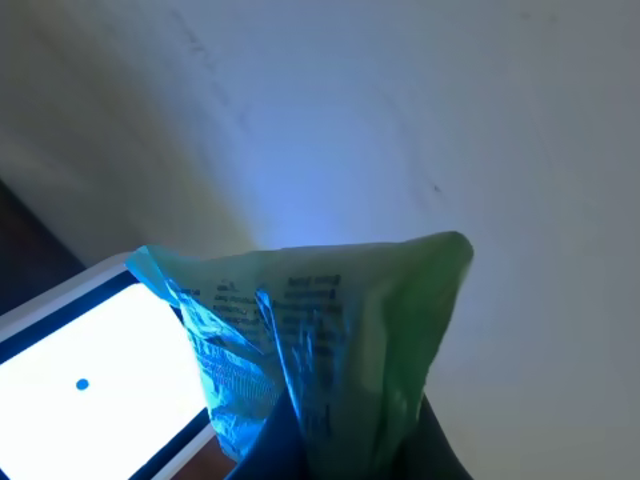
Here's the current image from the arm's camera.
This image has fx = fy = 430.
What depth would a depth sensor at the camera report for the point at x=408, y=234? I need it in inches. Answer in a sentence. Its depth is about 7.5 inches.
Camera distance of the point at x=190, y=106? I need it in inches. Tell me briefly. About 7.4 inches.
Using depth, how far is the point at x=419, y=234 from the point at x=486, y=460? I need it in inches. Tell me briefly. Just about 6.5 inches.
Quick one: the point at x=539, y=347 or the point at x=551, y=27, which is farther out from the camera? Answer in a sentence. The point at x=539, y=347 is the more distant one.
